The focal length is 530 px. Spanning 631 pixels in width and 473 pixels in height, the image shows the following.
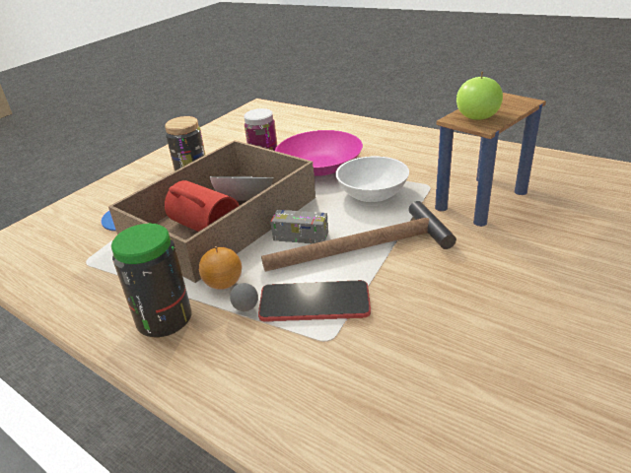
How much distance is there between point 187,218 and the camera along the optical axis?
2.876 feet

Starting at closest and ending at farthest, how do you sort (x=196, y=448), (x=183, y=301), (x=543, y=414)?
(x=543, y=414), (x=183, y=301), (x=196, y=448)

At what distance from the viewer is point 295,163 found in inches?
38.30

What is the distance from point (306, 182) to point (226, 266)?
0.27 m

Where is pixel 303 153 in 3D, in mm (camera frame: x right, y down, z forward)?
(-27, -178, 1132)

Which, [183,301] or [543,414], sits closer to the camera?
[543,414]

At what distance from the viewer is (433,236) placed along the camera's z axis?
0.84 metres

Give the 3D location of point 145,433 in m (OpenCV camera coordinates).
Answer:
(-0.450, 0.520, 1.381)

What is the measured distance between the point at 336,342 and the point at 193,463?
81.7 cm

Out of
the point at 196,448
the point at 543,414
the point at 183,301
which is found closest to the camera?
the point at 543,414

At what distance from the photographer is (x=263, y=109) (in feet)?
3.58

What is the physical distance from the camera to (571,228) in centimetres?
85.9

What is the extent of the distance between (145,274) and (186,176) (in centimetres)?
37.1

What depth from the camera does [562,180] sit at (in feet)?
3.22

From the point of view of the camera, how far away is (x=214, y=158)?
102.2cm

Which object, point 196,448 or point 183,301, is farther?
point 196,448

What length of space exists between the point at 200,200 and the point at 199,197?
0.03 meters

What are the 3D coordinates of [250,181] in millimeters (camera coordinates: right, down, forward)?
(-111, -94, 906)

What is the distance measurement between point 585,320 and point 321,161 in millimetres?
592

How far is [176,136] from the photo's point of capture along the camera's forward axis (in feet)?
3.45

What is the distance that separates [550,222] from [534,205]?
54mm

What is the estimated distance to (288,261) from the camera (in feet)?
2.65
